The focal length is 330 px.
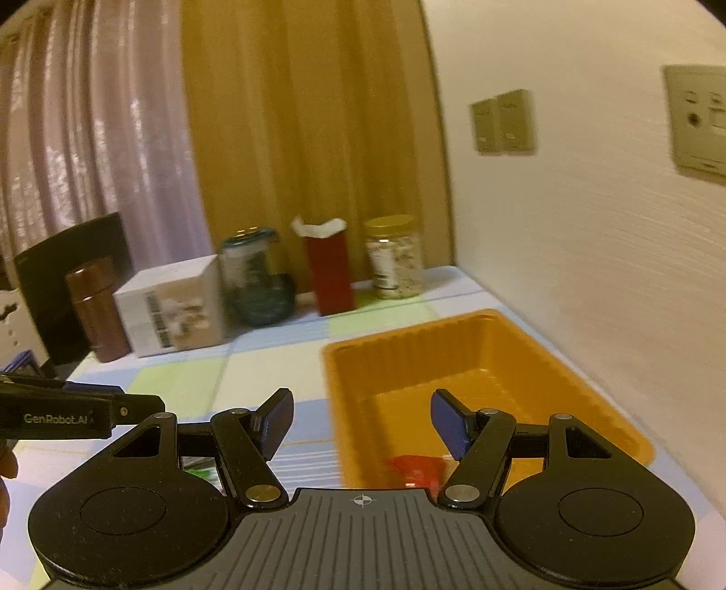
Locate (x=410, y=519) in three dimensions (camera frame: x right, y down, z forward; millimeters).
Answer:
(9, 36, 50)

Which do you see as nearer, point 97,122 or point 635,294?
point 635,294

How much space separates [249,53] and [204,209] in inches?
13.13

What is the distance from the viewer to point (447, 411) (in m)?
0.112

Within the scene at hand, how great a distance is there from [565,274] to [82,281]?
30.73 inches

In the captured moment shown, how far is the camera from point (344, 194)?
63.8cm

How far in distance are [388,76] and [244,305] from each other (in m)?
0.524

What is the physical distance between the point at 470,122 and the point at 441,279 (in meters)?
0.309

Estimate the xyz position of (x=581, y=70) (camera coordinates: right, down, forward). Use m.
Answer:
(0.224, -0.243, 0.222)

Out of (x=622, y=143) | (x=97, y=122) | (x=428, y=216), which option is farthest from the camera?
(x=97, y=122)

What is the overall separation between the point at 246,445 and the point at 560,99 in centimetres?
41.6

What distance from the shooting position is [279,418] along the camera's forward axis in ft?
0.342

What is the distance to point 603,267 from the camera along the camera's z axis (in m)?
0.286

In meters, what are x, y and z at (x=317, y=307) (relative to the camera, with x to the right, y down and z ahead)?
(-0.074, -0.004, 0.582)

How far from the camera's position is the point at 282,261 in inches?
22.90

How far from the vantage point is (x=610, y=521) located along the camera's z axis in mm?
39

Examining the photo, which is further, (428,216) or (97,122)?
(97,122)

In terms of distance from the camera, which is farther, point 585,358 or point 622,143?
point 585,358

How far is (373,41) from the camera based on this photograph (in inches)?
20.45

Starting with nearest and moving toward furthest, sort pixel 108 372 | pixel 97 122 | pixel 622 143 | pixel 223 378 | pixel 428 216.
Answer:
1. pixel 622 143
2. pixel 223 378
3. pixel 108 372
4. pixel 428 216
5. pixel 97 122

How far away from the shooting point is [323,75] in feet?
1.764

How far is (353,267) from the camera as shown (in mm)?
691

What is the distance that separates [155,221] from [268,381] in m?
1.288
